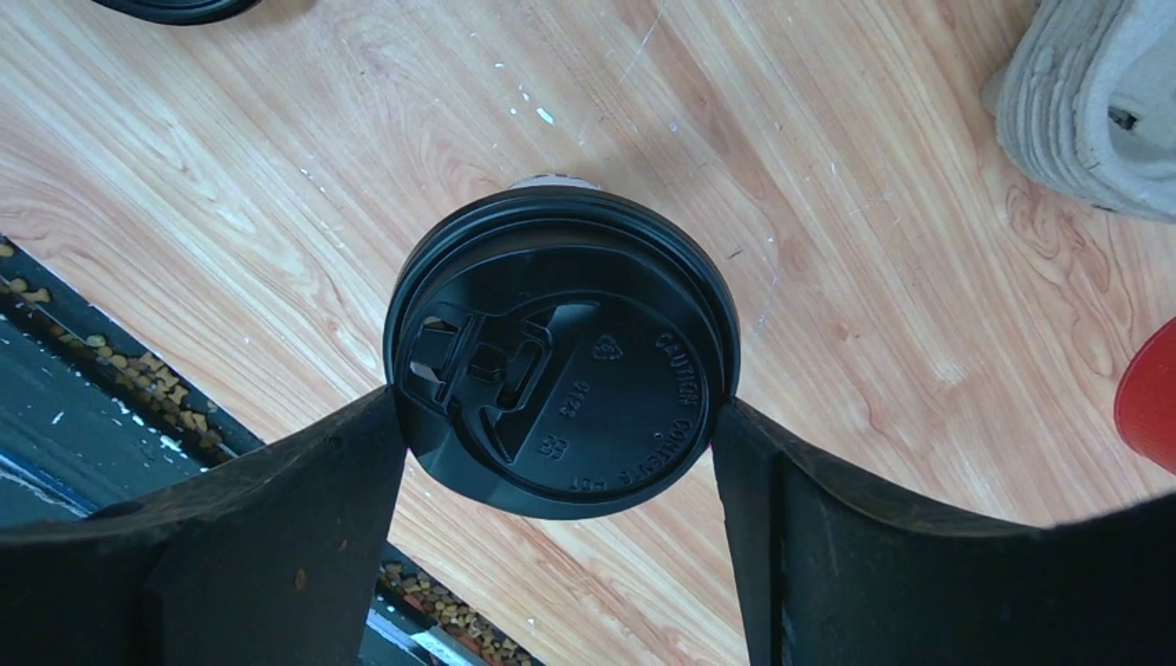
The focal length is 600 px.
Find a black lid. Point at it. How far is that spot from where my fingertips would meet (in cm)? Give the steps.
Where the fingertips would meet: at (558, 401), depth: about 14.9 cm
Black lid: at (560, 332), depth: about 13.3 cm
Forward = object depth - fingertip depth = 13.3 - 14.9 = -1.6 cm
Right of the fingertips: about 0.1 cm
Down from the fingertips: about -1.7 cm
Straight-line distance = sqrt(forward^2 + right^2 + down^2) = sqrt((-1.6)^2 + 0.1^2 + (-1.7)^2) = 2.3 cm
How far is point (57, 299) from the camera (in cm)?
28.4
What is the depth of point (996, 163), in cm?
26.7
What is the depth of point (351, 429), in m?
0.113
